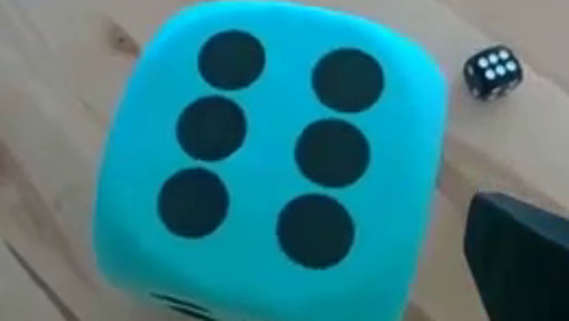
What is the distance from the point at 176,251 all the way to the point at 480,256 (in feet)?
0.244

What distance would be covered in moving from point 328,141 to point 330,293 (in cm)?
3.5

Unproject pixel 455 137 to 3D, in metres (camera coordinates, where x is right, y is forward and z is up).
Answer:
(0.057, 0.257, 0.008)

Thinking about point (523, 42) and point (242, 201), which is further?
point (523, 42)

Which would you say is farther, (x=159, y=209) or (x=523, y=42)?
(x=523, y=42)

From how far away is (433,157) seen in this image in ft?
0.568

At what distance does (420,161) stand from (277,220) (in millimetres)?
35

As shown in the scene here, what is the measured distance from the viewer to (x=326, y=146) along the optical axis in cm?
17.2

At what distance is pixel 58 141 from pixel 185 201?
0.113 meters

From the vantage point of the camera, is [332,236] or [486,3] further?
[486,3]

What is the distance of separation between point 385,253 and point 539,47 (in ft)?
0.442

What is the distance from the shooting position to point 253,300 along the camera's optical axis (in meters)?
0.163

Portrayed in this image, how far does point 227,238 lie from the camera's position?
165 mm

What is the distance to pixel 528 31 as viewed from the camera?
0.879ft

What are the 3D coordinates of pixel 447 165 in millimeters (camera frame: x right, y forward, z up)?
(53, 254, -1)

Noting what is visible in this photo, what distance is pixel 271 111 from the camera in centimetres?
17.5

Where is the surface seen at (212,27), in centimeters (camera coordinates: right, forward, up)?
(-1.9, 18.3, 3.4)

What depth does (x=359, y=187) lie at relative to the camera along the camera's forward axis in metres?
0.168

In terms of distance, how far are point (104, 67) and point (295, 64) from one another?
118 millimetres

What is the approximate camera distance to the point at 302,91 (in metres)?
0.176

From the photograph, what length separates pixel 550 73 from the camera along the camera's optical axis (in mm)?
263
